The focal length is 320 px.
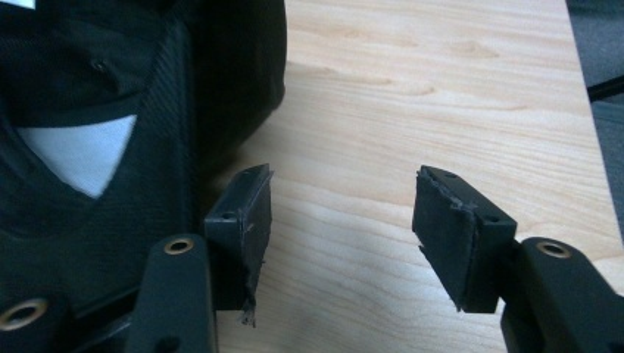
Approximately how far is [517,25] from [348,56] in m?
0.169

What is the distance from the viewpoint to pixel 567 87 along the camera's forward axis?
0.802 ft

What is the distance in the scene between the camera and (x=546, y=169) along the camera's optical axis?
198mm

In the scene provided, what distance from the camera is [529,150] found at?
0.208m

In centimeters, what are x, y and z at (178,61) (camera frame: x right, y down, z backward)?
(-4.0, -3.5, -9.6)

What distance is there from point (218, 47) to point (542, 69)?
0.882 ft

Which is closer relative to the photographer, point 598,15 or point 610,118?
point 610,118

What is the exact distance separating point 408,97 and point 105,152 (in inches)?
8.17

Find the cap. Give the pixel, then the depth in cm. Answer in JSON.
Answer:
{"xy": [109, 116], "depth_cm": 20.4}

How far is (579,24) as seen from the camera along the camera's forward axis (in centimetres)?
160.6

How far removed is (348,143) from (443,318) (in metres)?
0.116

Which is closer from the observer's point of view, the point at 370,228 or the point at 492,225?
the point at 492,225

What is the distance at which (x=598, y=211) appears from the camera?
7.13 inches

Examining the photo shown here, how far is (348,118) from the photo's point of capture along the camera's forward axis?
228mm

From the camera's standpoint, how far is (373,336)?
5.71 inches

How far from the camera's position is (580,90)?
0.243m

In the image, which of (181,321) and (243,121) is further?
(243,121)

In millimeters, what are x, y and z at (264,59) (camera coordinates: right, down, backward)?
(-19, -49, -131)
